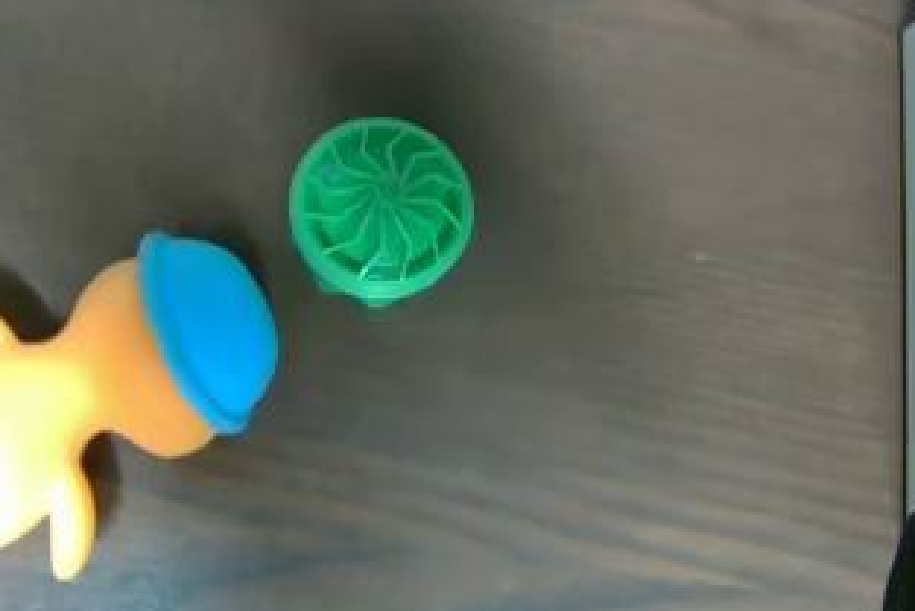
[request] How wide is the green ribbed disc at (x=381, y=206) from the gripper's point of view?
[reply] approx. 5.1 cm
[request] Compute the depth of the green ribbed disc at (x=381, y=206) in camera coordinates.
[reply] approx. 26.3 cm
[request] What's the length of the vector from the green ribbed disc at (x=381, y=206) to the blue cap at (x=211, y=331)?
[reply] approx. 6.0 cm
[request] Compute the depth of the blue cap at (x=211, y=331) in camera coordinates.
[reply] approx. 23.0 cm
